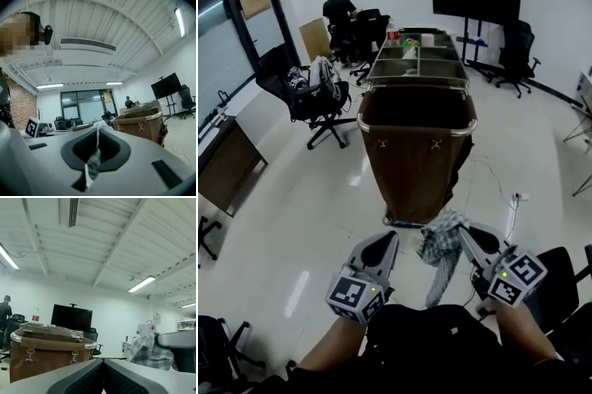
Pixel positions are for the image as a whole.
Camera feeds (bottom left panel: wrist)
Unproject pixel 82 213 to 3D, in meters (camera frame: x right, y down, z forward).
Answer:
(-0.281, -1.453, 1.566)

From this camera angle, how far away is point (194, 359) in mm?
130

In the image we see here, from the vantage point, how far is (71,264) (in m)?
3.218

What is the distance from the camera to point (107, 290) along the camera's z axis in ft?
13.402

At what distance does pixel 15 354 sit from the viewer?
320mm

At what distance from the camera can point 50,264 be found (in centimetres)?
330.3

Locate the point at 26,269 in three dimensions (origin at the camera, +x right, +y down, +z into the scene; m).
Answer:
(-2.708, -1.062, 3.475)

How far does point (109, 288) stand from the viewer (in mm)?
4136

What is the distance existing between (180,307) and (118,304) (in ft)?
12.671

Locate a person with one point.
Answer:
(1, 313)

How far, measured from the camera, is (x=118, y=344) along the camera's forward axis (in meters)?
3.597

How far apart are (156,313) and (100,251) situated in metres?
3.709

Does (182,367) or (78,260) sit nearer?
(182,367)

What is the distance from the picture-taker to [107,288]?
411.2cm

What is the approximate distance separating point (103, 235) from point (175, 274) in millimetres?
2305

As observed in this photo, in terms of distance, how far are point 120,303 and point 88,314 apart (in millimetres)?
1512

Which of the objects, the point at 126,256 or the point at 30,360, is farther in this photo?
the point at 126,256

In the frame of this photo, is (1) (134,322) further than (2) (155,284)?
Yes
